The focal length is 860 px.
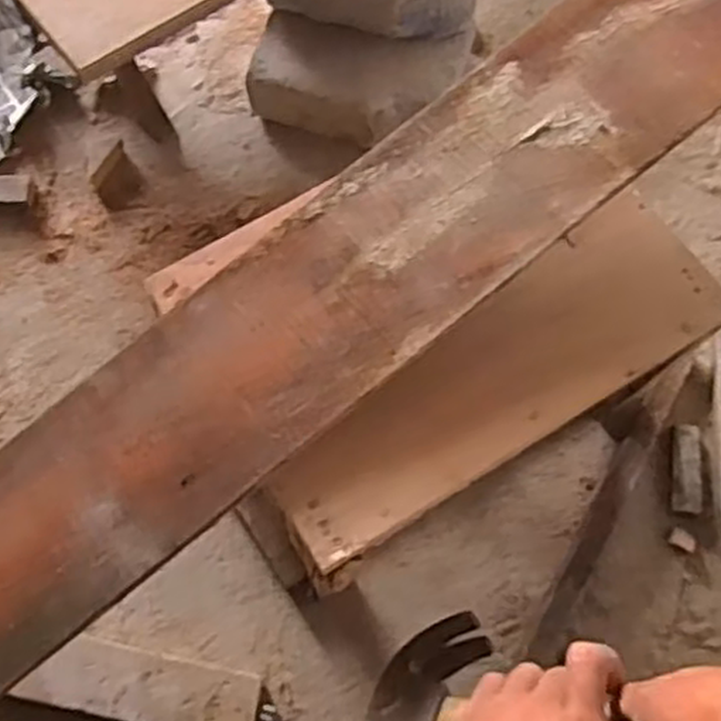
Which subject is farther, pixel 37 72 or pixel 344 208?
pixel 37 72

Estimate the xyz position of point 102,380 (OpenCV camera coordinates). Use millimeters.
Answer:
(-163, 13, 532)

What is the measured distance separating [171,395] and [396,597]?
300 millimetres

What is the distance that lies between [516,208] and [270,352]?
17.8 cm

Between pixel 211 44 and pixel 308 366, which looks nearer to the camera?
pixel 308 366

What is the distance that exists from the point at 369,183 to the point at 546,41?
0.15 metres

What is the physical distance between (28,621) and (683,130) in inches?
19.51

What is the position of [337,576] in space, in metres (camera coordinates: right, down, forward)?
(-0.016, 0.129, 0.528)

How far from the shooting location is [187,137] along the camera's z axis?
2.829ft

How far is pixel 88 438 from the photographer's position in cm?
51.8

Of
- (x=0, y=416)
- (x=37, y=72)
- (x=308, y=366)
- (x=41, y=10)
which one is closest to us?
(x=308, y=366)

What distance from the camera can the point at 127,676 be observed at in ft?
2.15

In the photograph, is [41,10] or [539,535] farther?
[539,535]

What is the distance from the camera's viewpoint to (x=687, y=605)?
0.74 metres

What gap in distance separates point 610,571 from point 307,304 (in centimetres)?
37.2

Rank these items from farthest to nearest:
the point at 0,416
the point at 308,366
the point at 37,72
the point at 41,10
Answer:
the point at 37,72 > the point at 0,416 > the point at 41,10 > the point at 308,366

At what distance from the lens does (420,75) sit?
32.33 inches

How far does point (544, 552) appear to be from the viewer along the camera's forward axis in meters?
0.75

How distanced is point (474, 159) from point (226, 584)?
15.62 inches

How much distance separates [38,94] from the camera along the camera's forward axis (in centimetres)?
84.5

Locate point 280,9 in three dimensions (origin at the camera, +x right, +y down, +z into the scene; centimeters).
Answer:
(-7.9, -34.8, 82.5)

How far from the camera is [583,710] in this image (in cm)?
46.0

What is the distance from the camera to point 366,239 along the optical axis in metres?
0.54
